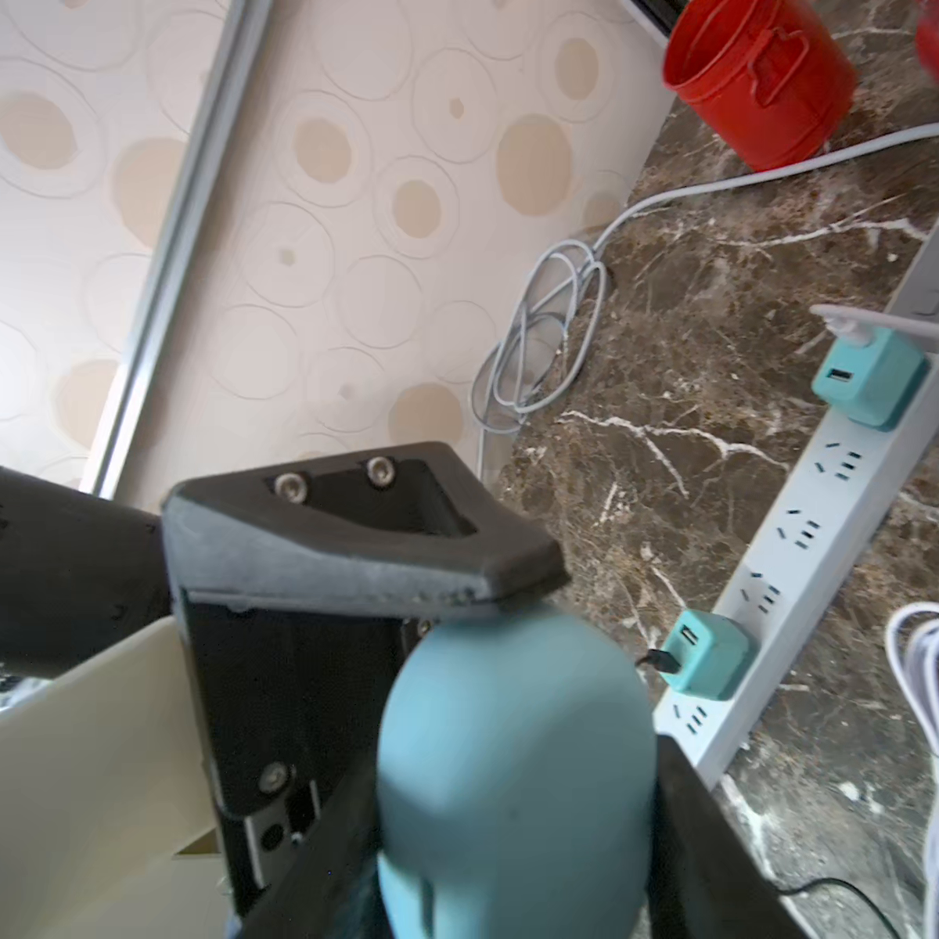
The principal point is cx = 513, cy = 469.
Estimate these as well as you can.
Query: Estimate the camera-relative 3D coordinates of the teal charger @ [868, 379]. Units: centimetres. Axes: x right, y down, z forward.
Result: 17.0, -3.9, 25.5
